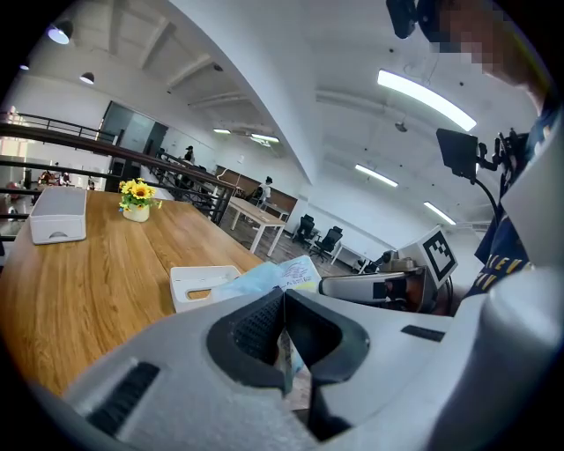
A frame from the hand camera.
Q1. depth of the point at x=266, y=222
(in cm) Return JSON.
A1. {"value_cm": 185.4}

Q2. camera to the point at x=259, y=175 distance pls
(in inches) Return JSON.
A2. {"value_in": 209.6}

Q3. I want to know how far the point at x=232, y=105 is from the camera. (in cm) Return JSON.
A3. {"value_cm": 349.2}

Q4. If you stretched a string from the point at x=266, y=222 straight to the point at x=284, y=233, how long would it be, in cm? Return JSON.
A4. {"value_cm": 308.4}

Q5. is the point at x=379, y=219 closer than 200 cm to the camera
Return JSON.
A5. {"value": false}

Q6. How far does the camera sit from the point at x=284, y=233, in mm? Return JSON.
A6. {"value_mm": 4901}

